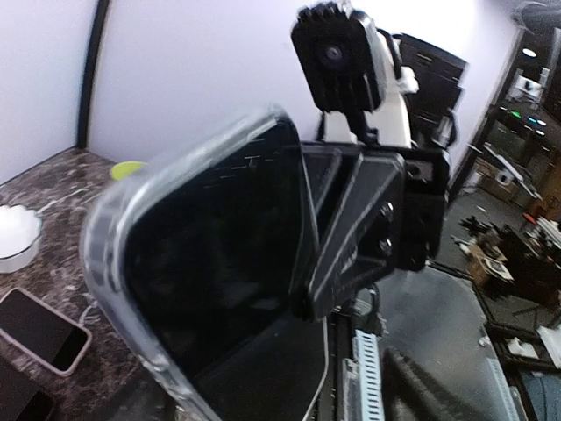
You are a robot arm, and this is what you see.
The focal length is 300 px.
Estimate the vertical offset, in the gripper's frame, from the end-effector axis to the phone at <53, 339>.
down: 17.9 centimetres

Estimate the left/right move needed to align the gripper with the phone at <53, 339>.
left: 28.2 centimetres

